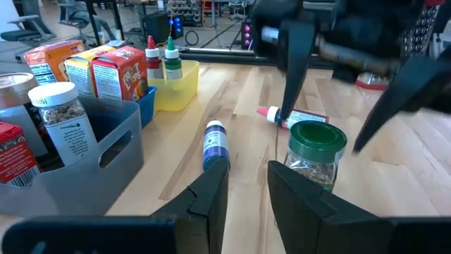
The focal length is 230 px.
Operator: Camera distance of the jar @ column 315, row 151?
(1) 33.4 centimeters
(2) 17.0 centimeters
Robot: (2)
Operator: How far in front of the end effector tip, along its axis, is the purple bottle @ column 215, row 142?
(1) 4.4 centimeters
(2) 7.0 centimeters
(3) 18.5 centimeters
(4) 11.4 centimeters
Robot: (3)
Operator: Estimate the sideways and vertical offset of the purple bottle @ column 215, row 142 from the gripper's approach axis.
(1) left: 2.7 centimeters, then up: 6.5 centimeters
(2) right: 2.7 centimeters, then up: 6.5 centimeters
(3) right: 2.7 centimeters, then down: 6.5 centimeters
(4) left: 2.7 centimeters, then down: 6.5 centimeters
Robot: (4)
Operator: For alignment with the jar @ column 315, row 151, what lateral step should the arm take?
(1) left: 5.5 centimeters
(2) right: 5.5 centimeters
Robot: (2)
